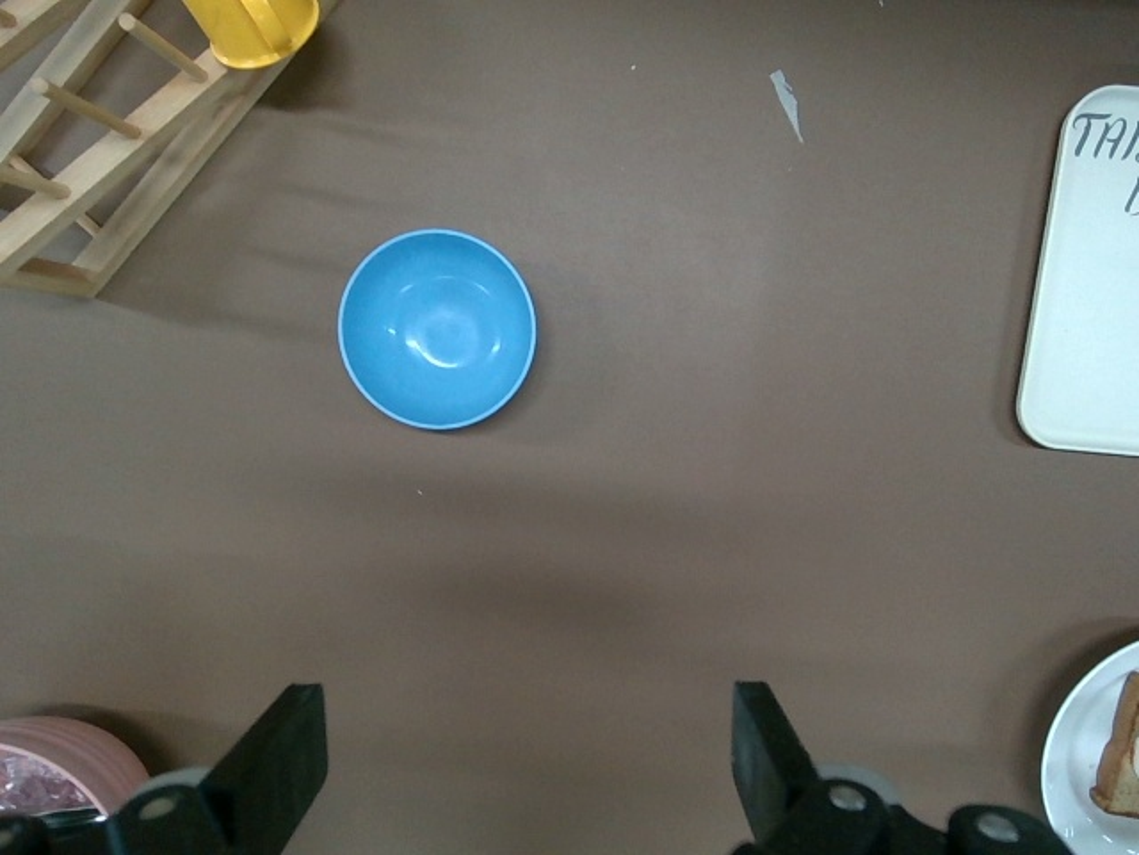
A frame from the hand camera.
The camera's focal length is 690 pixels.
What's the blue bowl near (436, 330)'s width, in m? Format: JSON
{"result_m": 0.134}

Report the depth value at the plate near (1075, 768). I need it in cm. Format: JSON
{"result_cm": 55.0}

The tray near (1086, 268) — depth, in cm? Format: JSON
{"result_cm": 51.2}

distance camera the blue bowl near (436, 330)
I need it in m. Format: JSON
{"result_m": 0.503}

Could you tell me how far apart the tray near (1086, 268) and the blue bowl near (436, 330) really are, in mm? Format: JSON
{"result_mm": 487}

